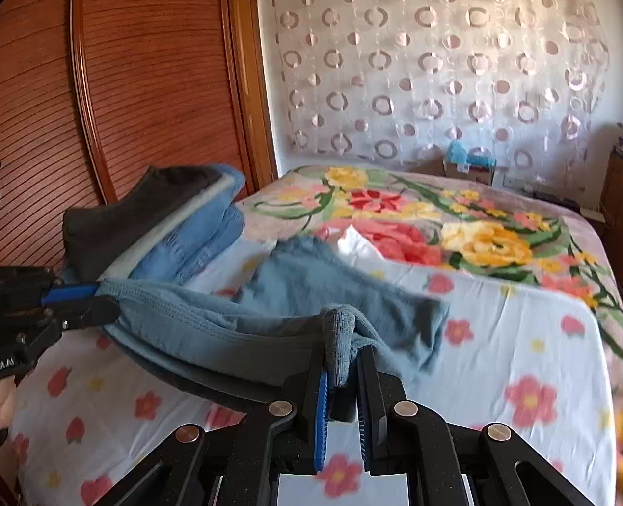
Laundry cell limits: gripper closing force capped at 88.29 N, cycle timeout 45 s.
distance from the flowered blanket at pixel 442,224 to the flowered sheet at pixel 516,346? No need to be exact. Approx. 81 cm.
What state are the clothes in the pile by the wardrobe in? They're folded and stacked on top of each other.
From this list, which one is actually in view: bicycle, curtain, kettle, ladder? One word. Curtain
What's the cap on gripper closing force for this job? The gripper closing force is capped at 88.29 N.
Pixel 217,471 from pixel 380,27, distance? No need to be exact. Approx. 220 cm.
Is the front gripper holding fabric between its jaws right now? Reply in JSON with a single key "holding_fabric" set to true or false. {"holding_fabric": true}
